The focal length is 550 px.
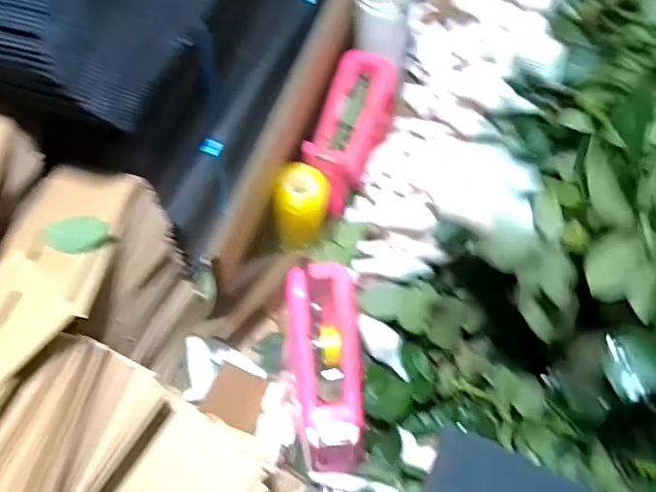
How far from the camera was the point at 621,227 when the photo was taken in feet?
1.25

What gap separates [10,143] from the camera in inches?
18.19

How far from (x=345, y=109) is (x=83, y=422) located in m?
0.47

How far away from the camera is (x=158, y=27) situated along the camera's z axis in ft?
1.53

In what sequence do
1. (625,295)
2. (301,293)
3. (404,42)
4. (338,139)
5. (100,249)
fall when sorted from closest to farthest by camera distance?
(625,295) < (100,249) < (301,293) < (338,139) < (404,42)

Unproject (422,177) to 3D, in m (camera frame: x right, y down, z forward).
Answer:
(0.111, -0.080, 0.652)

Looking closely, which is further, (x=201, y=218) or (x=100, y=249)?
(x=201, y=218)

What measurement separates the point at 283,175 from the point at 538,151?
284mm

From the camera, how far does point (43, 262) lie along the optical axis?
0.45 m

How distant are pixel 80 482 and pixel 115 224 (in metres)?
0.21

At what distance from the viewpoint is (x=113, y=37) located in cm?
42.5

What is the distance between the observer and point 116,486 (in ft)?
1.45

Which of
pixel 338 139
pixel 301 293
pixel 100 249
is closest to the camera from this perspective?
pixel 100 249

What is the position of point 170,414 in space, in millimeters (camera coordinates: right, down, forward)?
(-133, 142, 469)

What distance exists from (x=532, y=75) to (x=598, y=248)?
260mm

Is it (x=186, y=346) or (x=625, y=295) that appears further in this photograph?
(x=186, y=346)

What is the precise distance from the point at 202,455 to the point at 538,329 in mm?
303

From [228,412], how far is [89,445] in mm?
260

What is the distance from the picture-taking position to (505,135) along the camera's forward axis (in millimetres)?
608

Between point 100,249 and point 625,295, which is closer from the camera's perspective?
point 625,295

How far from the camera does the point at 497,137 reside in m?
0.61

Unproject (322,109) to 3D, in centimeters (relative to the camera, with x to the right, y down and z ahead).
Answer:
(-0.7, -17.7, 72.4)

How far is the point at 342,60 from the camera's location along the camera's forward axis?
739 millimetres
